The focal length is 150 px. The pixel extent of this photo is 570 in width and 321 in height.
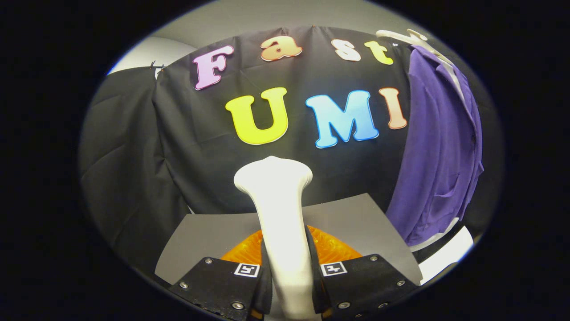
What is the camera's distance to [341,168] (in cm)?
76.8

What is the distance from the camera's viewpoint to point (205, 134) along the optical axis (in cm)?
65.4

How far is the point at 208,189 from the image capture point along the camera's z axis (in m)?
0.736

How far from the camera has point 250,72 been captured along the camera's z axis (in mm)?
604

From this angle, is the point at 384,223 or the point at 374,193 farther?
the point at 374,193

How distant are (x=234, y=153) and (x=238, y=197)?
0.289 meters

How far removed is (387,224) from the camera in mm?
216

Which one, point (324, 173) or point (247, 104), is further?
point (324, 173)

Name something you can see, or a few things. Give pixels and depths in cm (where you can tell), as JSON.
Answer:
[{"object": "grey mat", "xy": [356, 218], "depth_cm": 25.9}, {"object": "white garment steamer", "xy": [279, 210], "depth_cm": 12.0}, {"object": "purple shirt", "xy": [440, 146]}, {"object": "white hanger", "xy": [412, 38]}]

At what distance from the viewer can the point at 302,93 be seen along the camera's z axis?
25.86 inches

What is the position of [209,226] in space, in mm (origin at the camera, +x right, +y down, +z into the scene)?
(-193, 170, 292)

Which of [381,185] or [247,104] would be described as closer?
[247,104]

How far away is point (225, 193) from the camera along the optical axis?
76.8 centimetres

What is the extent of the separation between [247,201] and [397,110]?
1.115 meters

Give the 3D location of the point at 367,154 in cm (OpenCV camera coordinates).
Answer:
(44.3, -8.0, 73.4)

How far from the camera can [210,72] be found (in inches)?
21.48

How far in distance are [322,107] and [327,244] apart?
0.721m

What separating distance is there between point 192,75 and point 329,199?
1173mm
